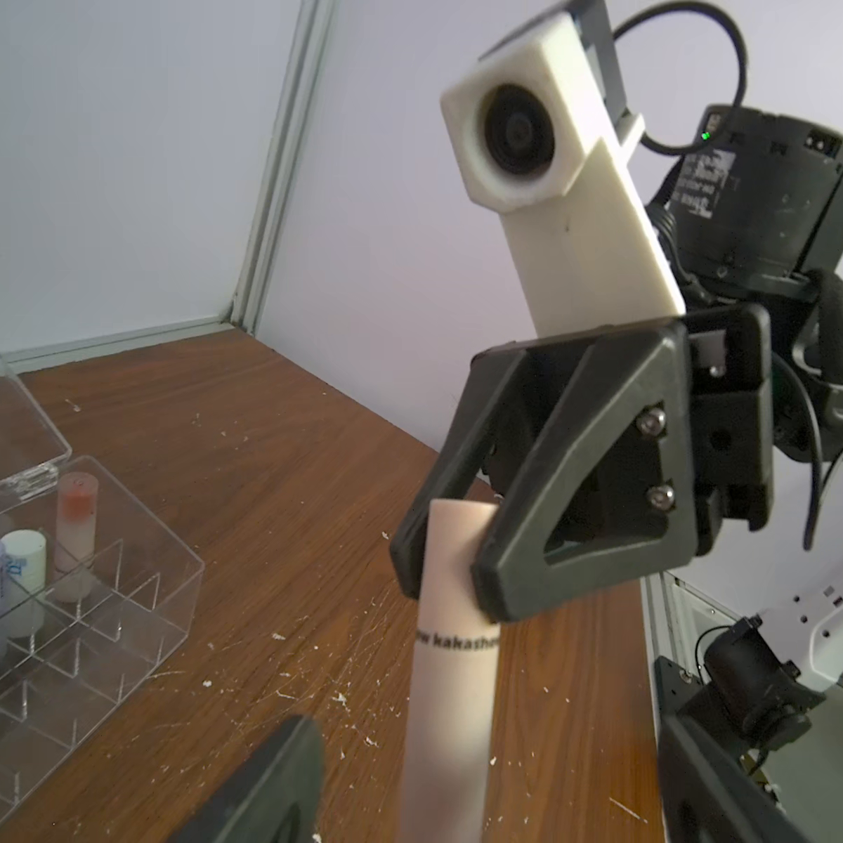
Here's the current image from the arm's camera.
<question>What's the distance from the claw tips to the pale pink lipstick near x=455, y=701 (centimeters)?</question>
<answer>0.7 cm</answer>
